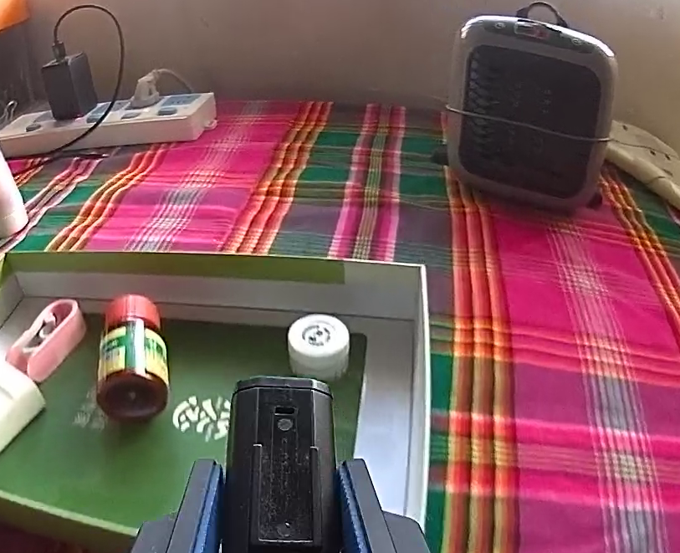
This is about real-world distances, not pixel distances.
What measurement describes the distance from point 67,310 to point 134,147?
0.256 metres

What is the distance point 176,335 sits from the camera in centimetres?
25.1

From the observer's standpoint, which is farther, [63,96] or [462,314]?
[63,96]

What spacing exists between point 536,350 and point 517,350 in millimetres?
11

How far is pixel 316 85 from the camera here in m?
0.567

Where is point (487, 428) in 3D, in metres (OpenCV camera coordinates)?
(0.066, 0.064, 0.212)

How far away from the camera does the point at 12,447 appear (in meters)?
0.192

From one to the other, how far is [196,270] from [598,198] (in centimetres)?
31.4

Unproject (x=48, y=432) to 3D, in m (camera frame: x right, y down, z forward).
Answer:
(-0.132, 0.069, 0.199)

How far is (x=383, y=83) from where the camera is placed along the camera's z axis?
54.5 cm

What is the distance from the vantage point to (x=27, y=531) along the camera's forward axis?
0.529 ft

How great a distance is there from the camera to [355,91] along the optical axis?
1.834 feet

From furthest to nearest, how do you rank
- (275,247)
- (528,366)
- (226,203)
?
1. (226,203)
2. (275,247)
3. (528,366)

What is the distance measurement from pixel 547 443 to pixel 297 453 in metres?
0.144

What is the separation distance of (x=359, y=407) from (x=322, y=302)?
0.062 metres

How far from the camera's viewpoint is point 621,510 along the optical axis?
0.578ft

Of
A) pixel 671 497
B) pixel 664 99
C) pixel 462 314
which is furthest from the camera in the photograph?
pixel 664 99

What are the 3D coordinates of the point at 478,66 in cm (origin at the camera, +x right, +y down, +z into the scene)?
(9.7, -14.5, 32.6)

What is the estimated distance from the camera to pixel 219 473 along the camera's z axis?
0.346 ft

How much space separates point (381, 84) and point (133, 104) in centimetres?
26.6

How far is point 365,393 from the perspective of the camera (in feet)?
0.732

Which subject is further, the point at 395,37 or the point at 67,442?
the point at 395,37
